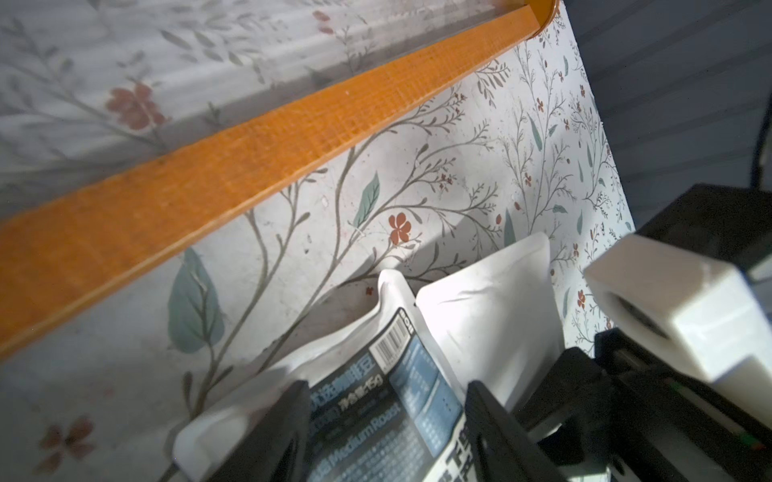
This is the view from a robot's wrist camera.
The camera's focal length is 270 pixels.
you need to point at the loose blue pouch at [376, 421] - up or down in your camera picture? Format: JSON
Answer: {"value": "down"}
